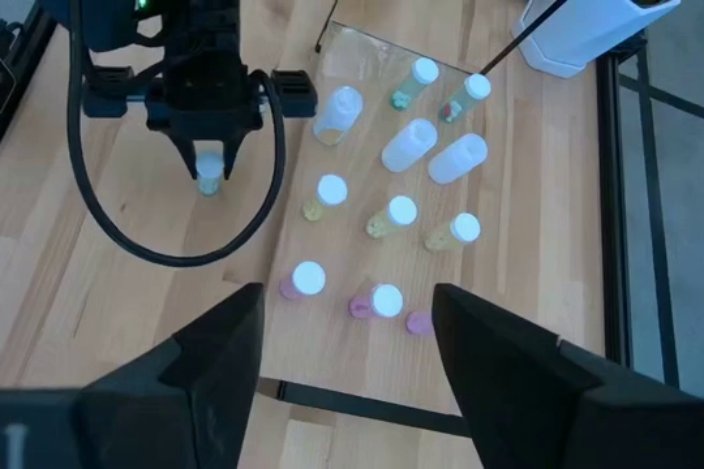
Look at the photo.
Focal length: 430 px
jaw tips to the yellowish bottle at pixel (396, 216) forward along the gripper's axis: 26 cm
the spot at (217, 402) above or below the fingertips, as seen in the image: below
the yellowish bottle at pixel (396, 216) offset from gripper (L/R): 7 cm right
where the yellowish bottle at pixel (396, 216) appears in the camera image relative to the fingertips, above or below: above
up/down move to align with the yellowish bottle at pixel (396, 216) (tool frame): 6 cm down
